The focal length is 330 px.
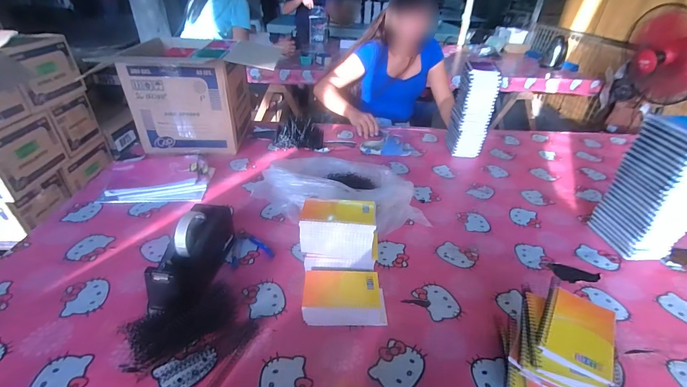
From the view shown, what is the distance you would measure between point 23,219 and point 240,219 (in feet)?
5.637

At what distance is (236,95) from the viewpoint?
1077 millimetres

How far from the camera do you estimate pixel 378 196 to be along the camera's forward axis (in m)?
0.773

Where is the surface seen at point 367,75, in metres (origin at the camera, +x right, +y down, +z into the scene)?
(0.103, -0.505, 1.409)

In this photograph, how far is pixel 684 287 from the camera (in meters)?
0.688

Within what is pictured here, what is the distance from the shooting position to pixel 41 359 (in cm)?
49.9

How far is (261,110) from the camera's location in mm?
2501

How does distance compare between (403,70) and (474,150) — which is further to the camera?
(403,70)

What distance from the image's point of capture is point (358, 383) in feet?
1.597

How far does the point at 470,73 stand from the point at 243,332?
938 millimetres

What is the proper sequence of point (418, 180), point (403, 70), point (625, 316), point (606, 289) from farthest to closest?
point (403, 70), point (418, 180), point (606, 289), point (625, 316)

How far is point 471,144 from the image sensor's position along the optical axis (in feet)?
3.693

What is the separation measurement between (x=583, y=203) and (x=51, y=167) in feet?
8.486

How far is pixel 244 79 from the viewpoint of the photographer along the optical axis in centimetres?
117.3

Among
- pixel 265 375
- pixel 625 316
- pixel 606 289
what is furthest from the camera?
pixel 606 289

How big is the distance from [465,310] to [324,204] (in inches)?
12.77

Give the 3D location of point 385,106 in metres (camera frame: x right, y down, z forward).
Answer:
(0.191, -0.399, 1.499)

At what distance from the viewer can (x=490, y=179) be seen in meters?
1.028

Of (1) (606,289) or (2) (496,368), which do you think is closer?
(2) (496,368)

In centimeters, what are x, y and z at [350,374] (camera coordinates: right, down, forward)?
(1.1, 27.3, 49.5)

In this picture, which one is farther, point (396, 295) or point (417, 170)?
point (417, 170)

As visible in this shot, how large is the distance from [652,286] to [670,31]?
1617mm

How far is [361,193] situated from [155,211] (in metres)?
0.520
